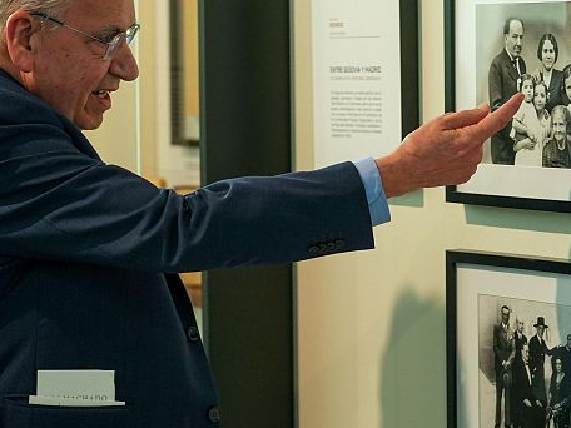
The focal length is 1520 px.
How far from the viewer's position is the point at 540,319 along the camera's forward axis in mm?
2518

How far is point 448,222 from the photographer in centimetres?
269

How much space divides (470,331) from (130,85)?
1012mm

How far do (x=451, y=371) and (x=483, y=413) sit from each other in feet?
0.32

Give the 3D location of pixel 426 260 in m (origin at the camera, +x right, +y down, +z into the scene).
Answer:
(0.25, 0.08, 2.74)

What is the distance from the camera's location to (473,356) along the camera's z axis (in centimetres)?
264

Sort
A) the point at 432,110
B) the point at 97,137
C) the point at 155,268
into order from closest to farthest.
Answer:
1. the point at 155,268
2. the point at 432,110
3. the point at 97,137

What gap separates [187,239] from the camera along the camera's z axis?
87.7 inches

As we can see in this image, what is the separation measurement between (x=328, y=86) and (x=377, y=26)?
18cm

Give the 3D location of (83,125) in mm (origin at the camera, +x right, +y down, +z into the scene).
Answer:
(-330, -144, 2479)

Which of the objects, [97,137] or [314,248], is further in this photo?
[97,137]

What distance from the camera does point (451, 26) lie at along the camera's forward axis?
2.61 m

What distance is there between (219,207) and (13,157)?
12.6 inches

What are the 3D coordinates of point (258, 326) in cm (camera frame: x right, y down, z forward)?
(-5, 22, 301)

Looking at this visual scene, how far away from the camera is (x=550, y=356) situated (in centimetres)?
251

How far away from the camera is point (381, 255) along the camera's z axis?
9.33 feet

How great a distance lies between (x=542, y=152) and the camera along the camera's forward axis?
2485 mm

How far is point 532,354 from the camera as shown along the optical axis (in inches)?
99.8

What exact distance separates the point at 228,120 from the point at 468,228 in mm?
546

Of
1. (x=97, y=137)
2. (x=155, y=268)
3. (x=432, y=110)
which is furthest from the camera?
(x=97, y=137)

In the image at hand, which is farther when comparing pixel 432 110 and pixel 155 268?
pixel 432 110

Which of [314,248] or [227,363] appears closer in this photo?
[314,248]

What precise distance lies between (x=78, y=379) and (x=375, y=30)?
86 centimetres
